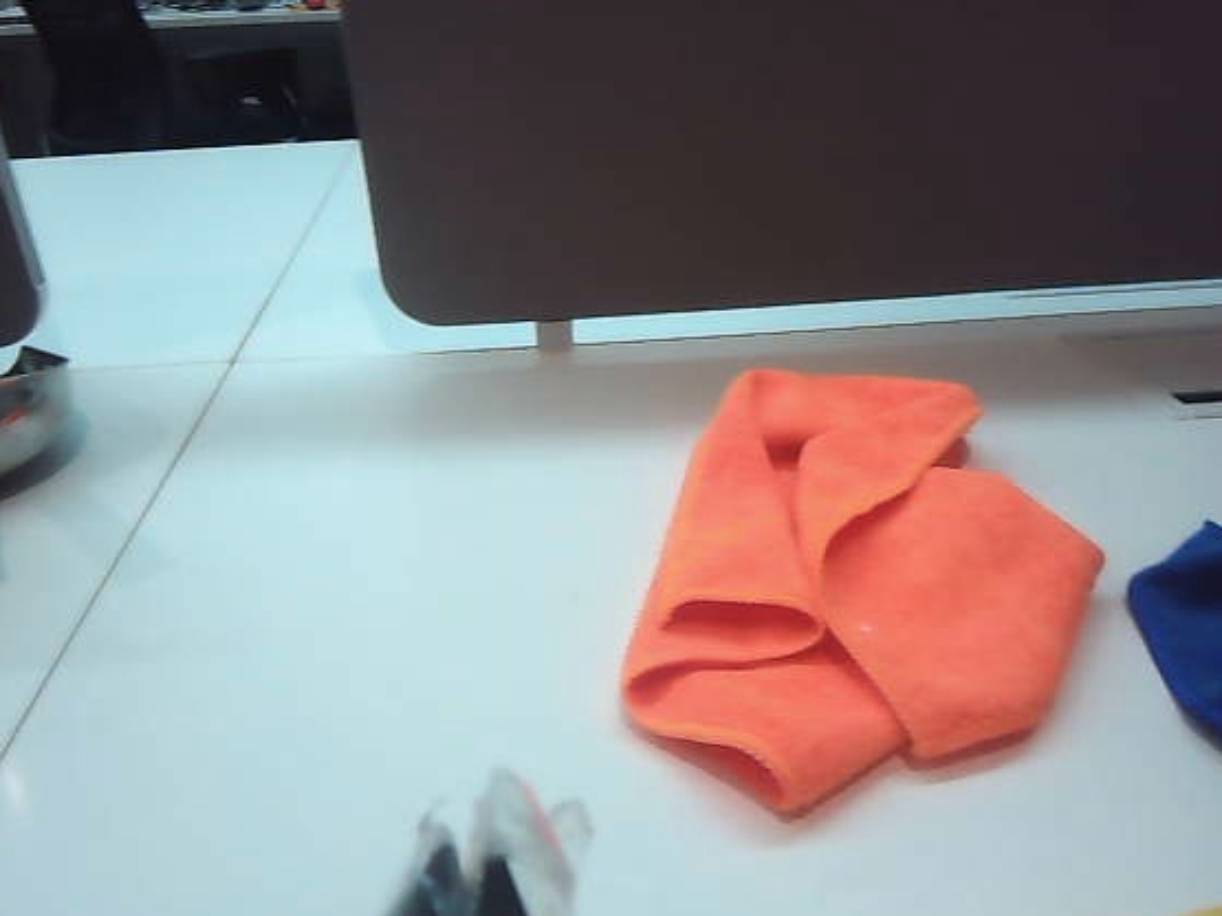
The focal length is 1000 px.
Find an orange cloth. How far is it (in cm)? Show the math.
Location: (864, 602)
Edge pixels: (670, 526), (1064, 666)
Apparent size = √((1064 - 670)² + (666 - 526)²) = 418 px
Physical size ≈ 14.9 cm
Distance = focal length · physical size / apparent size = 1000 · 14.9 / 418 = 35.6 cm
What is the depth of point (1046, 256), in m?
0.607
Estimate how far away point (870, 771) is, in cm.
30.8
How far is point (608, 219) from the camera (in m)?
0.574
